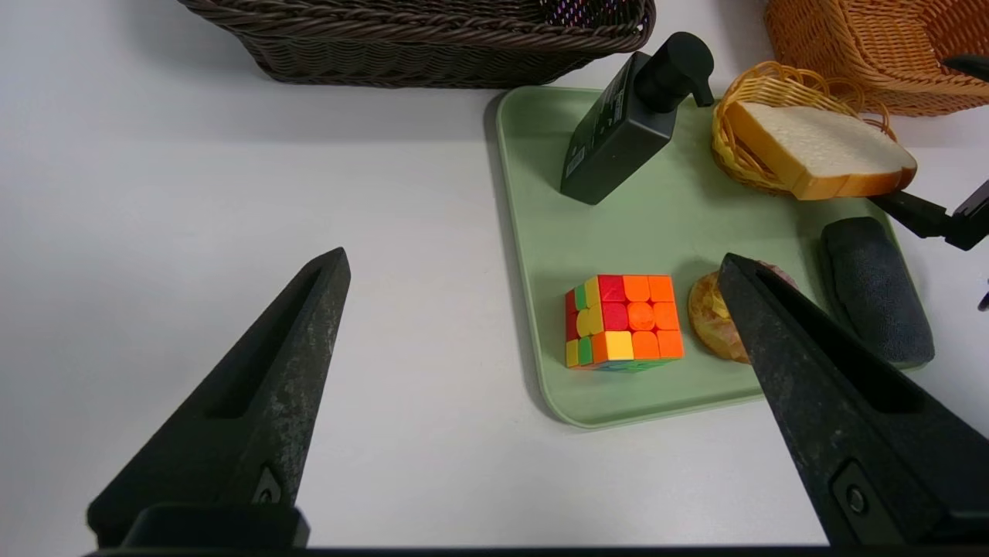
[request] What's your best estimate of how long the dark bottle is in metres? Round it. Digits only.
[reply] 0.13
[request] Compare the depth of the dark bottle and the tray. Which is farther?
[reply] tray
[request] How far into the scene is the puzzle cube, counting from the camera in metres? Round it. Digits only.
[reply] 0.31
